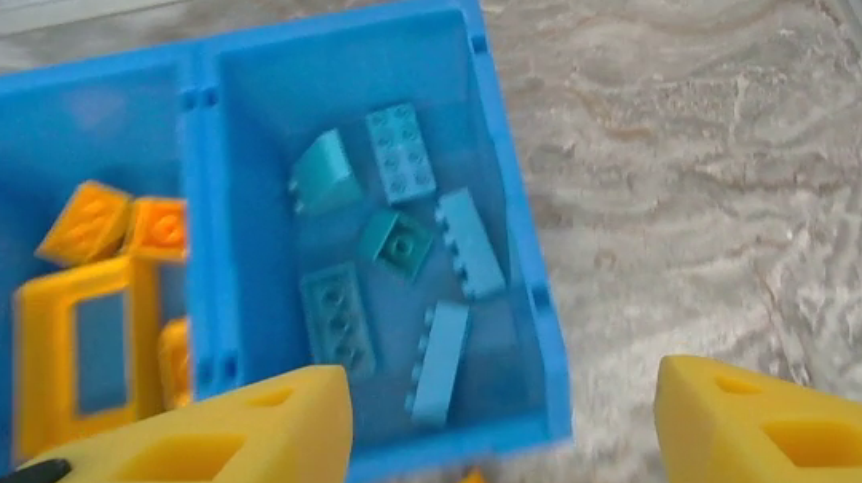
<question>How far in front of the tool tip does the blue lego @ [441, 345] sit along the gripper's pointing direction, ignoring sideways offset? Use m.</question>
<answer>About 0.201m.</answer>
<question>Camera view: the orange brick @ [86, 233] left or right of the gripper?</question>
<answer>Left.</answer>
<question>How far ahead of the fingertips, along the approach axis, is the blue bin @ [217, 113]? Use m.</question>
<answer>About 0.224m.</answer>
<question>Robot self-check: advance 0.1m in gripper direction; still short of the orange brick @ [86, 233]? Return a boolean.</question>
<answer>True</answer>
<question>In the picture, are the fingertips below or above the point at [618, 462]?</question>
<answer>Above.</answer>
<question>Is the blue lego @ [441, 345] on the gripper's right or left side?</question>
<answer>Left.</answer>
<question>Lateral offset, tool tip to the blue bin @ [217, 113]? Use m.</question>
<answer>Left by 0.140m.</answer>
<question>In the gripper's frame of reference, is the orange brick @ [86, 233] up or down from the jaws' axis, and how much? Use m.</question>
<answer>Down by 0.135m.</answer>
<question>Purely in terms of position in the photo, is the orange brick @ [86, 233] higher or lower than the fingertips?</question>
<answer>Higher.</answer>
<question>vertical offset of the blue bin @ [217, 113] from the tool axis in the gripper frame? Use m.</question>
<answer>Down by 0.044m.</answer>
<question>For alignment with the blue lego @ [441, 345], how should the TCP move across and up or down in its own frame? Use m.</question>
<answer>Left by 0.031m, down by 0.175m.</answer>
